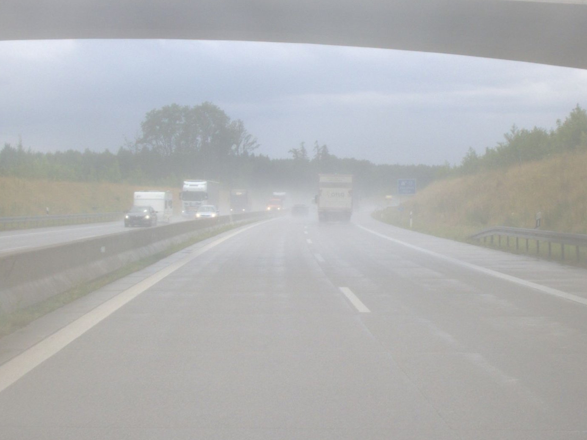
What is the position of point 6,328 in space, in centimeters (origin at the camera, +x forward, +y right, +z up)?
(1586, -314, -119)

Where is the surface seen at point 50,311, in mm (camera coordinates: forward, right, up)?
(19571, -3289, -1226)

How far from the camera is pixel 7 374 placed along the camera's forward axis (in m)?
12.6

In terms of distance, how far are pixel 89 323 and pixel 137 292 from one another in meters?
6.00

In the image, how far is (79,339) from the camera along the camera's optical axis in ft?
52.2

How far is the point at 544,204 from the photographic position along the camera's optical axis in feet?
147

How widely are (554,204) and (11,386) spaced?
34408 millimetres

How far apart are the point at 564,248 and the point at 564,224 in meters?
0.87

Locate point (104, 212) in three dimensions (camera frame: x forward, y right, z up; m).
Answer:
(30.11, -3.94, 0.16)

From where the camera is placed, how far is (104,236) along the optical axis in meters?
30.0

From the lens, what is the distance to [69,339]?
15816 millimetres

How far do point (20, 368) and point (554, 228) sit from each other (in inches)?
1315

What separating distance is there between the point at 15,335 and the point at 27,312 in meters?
1.77

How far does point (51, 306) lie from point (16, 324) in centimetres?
380

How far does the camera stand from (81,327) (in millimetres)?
17220

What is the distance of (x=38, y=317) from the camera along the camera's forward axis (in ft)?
58.8

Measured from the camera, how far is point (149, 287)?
25.6 metres

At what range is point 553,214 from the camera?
4477cm
